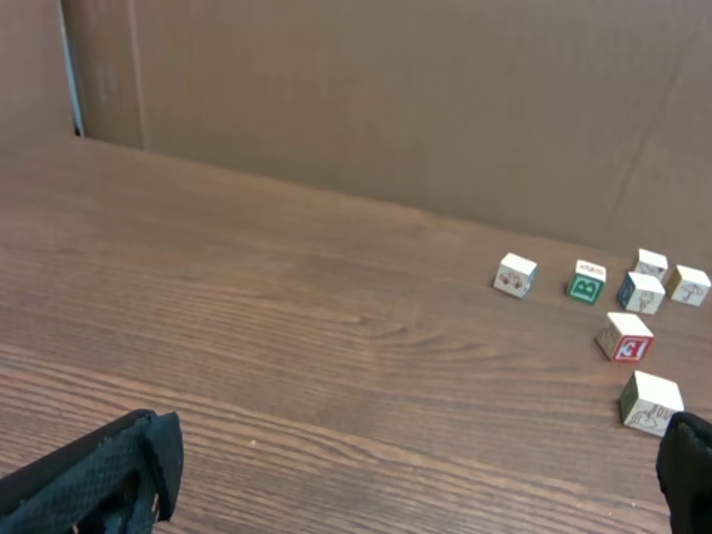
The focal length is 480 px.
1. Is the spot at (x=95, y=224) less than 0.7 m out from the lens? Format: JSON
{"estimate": true}
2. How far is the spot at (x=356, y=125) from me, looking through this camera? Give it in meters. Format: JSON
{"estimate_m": 0.614}
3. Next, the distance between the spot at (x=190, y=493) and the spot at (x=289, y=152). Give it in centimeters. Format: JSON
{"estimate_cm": 48.6}
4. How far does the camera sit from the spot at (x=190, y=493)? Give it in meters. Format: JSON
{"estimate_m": 0.259}
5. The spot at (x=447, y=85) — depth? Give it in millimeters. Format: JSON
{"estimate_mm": 558}
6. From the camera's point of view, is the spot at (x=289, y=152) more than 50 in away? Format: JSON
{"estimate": false}
